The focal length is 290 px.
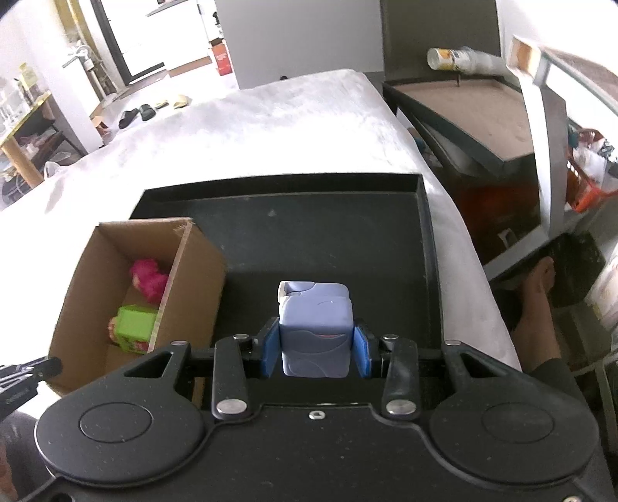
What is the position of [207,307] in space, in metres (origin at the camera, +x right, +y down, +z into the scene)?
(-0.098, 0.048, 0.242)

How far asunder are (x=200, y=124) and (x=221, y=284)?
414 mm

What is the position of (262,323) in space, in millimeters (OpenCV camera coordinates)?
(-53, 67, 268)

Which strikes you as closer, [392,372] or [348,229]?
[392,372]

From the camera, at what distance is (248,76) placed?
1.281 meters

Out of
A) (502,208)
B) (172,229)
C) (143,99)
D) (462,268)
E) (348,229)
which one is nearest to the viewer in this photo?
(172,229)

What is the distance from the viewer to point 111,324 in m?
0.236

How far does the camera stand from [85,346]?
0.215 m

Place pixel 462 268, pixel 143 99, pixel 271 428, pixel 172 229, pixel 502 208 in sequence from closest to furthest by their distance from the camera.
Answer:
1. pixel 271 428
2. pixel 172 229
3. pixel 462 268
4. pixel 502 208
5. pixel 143 99

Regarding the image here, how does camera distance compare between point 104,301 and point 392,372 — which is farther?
point 104,301

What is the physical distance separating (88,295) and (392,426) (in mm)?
317

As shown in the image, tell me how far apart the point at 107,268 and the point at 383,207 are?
328 mm

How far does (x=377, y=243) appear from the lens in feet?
0.982

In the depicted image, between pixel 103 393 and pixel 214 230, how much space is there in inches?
12.02

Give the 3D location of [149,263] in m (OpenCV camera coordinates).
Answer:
(-0.184, 0.011, 0.279)

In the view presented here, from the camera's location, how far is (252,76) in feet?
4.210

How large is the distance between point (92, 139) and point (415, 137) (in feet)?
6.267

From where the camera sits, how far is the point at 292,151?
1.339ft

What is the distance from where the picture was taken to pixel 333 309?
123 millimetres

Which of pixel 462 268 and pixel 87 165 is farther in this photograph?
pixel 87 165

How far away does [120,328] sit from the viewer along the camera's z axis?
0.221 metres

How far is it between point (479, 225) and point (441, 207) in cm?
30.6

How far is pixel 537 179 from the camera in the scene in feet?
1.077
